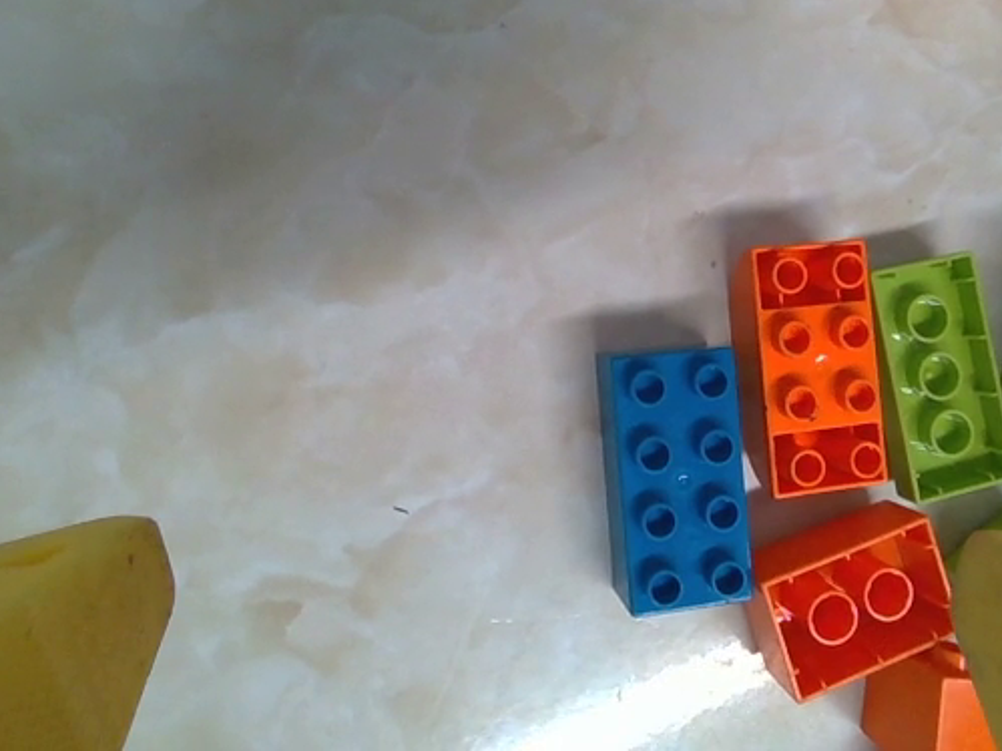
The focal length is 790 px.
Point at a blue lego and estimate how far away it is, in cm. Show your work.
Pixel: (671, 408)
Opposite edges: (665, 353), (684, 607)
Apparent span = √((684 − 665)² + (607 − 353)²) = 255 px
Real span ≈ 6.2 cm
Distance = focal length × real span / apparent span = 790 × 6.2 / 255 = 19.2 cm
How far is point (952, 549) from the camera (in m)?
0.224
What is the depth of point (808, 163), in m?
0.223
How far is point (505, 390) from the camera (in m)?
0.207
